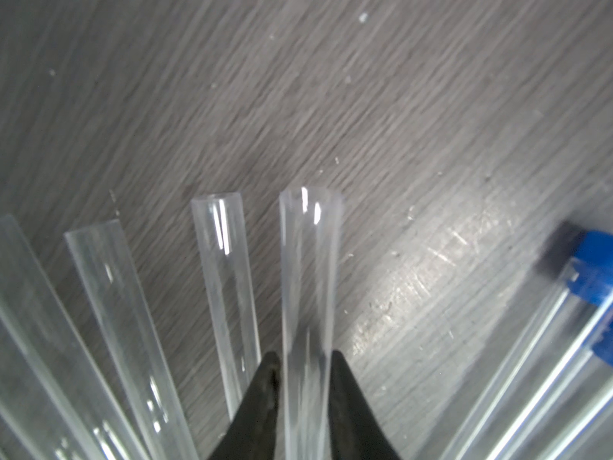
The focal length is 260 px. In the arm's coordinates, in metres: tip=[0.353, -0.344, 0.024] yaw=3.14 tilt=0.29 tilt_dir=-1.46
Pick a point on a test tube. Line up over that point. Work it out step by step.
Test tube: pixel (492, 435)
Spot straight below the gripper: (295, 361)
Error right in the picture ≈ 0.082 m
Error up in the picture ≈ -0.035 m
Picture right, in the arm's axes = (cos(yaw), sin(yaw)) = (cos(3.14), sin(3.14)) = (-1.000, 0.002)
Picture up, in the arm's axes = (-sin(yaw), cos(yaw)) = (-0.002, -1.000)
Move = error right × picture right + error up × picture up = 0.082 × (-1.000, 0.002) + (-0.035) × (-0.002, -1.000) = (-0.082, 0.035) m
Goal = tip + move = (0.353, -0.344) + (-0.082, 0.035) = (0.271, -0.309) m
Distance to move = √((-0.082)² + 0.035²) = 0.089 m
Lined up before moving (within 0.02 m)? 0.089 ≥ 0.02, so no
